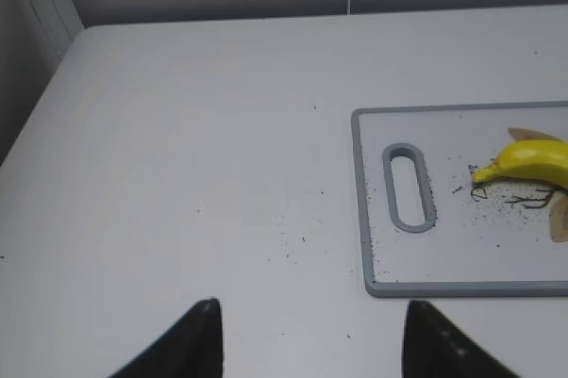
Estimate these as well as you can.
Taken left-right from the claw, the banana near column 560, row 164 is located 221 millimetres right.
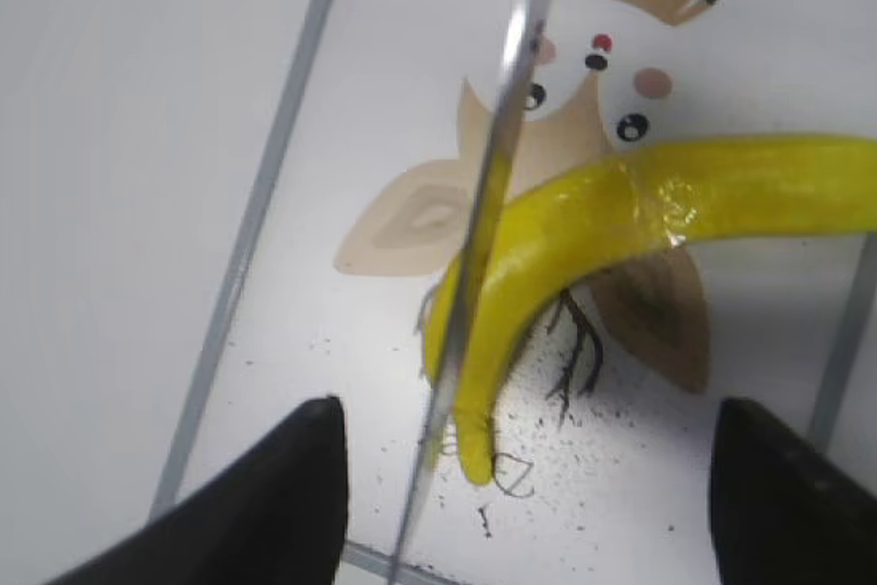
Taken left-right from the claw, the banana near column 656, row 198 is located 42 millimetres right.
